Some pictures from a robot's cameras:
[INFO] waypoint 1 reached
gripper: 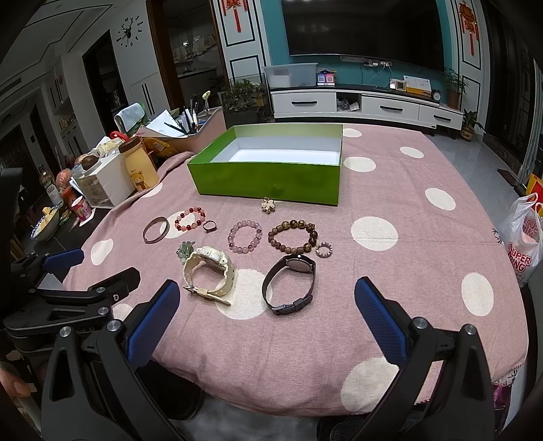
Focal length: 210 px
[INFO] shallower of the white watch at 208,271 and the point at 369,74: The white watch at 208,271
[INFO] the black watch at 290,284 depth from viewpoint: 9 in
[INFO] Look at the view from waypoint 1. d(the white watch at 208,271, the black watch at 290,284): 4 in
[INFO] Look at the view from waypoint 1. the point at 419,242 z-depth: 10 in
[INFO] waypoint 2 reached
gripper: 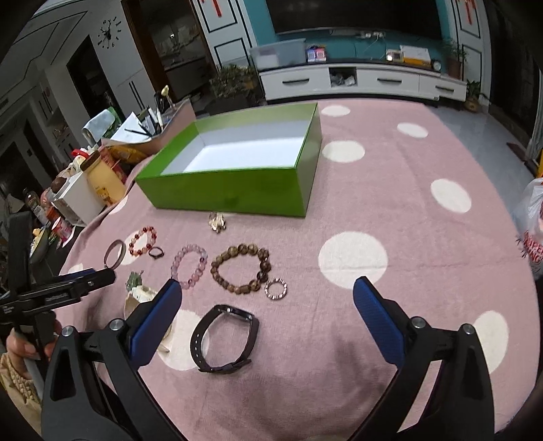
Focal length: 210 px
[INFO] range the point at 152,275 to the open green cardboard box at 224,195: 6 in
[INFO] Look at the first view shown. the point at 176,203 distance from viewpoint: 16 in
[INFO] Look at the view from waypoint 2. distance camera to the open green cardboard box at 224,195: 10 in
